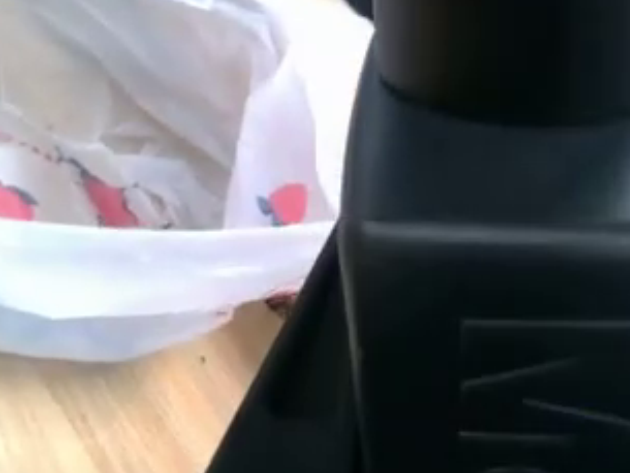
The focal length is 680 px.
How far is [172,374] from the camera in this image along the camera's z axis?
0.331 m

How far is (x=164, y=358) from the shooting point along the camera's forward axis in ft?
1.095

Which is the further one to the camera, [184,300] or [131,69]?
[131,69]

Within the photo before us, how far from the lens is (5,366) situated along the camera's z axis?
0.259 metres

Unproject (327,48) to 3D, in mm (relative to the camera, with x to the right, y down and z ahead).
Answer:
(8, -95, 350)

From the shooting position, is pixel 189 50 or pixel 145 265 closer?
pixel 145 265

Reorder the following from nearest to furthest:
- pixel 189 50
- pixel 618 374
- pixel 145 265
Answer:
pixel 618 374 < pixel 145 265 < pixel 189 50

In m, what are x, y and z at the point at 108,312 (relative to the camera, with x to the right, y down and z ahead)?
(-0.067, 0.026, 0.243)

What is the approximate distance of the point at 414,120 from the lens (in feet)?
0.216

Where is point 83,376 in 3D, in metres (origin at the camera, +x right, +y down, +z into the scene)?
(-0.088, 0.055, 0.285)

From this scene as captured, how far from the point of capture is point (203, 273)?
24.9cm

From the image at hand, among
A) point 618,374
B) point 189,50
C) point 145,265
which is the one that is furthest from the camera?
point 189,50

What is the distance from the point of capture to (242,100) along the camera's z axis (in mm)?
444

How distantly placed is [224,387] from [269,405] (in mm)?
281

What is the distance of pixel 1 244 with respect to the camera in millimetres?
221

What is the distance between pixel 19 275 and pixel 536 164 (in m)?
0.202

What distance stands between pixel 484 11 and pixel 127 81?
17.90 inches

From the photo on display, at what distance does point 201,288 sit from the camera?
0.252 metres

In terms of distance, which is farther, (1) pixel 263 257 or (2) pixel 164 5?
(2) pixel 164 5

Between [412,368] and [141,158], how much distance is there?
16.81 inches

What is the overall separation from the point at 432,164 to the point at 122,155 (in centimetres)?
42.0

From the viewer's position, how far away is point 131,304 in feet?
0.800
